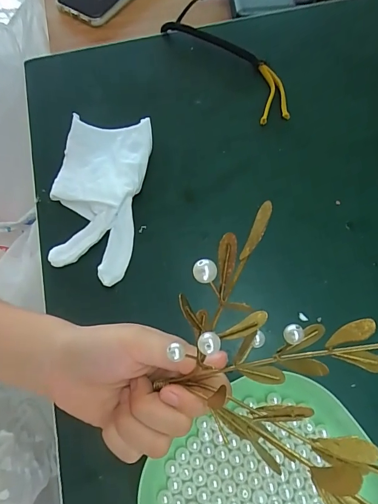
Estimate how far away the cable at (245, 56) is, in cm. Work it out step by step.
Endpoints: (180, 22), (284, 119)
True size ~ 15.3 cm
Apparent size = sqrt((284 - 180)**2 + (119 - 22)**2) = 142 px
Focal length ~ 370 px
Depth = focal length * true size / apparent size = 370 * 15.3 / 142 = 39.9 cm
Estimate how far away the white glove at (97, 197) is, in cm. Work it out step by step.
Endpoints: (143, 118), (111, 286)
True size ~ 15.1 cm
Apparent size = sqrt((143 - 111)**2 + (286 - 118)**2) = 171 px
Depth = focal length * true size / apparent size = 370 * 15.1 / 171 = 32.7 cm
